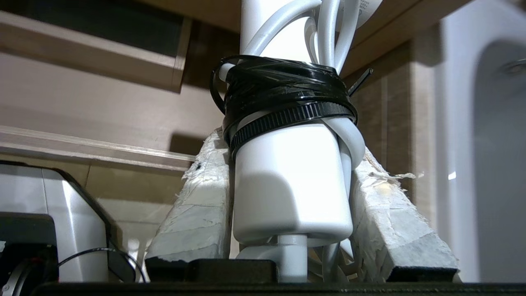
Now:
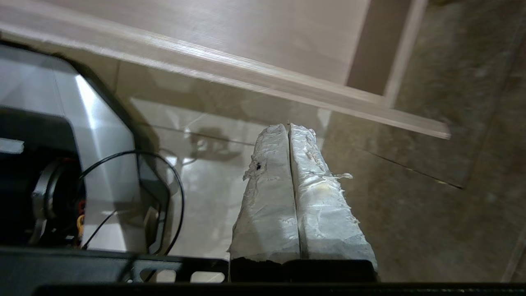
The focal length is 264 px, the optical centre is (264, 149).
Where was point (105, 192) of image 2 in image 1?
[76, 276]
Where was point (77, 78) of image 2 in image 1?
[62, 181]
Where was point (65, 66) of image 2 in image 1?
[53, 174]
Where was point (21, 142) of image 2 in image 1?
[4, 242]
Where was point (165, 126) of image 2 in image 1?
[128, 220]
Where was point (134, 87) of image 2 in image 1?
[101, 188]
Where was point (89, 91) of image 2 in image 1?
[71, 192]
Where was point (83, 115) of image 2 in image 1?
[64, 212]
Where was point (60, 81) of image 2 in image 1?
[48, 185]
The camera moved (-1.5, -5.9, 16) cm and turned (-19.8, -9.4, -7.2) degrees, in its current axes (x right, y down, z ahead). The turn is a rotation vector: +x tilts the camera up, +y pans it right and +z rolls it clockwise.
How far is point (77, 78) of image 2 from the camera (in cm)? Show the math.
Same point in image 1: (62, 181)
Lens distortion: small
Corrected for the turn = (62, 181) rotated by (19.8, 9.4, 7.2) degrees = (122, 68)
Shift in x = 122 − 77 = 45 px
Pixels from centre = 122 − 264 = -142 px
Depth = (focal length × move right − pixels from centre × move ahead) / shift = (264 × (-1.5) − (-142) × 16) / 45 = (-396 − (-2272)) / 45 = 1876 / 45 = 41.7 cm
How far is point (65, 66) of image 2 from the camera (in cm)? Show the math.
Same point in image 1: (53, 174)
Lens distortion: small
Corrected for the turn = (53, 174) rotated by (19.8, 9.4, 7.2) degrees = (114, 61)
Shift in x = 114 − 65 = 49 px
Pixels from centre = 114 − 264 = -150 px
Depth = (focal length × move right − pixels from centre × move ahead) / shift = (264 × (-1.5) − (-150) × 16) / 49 = (-396 − (-2400)) / 49 = 2004 / 49 = 40.9 cm
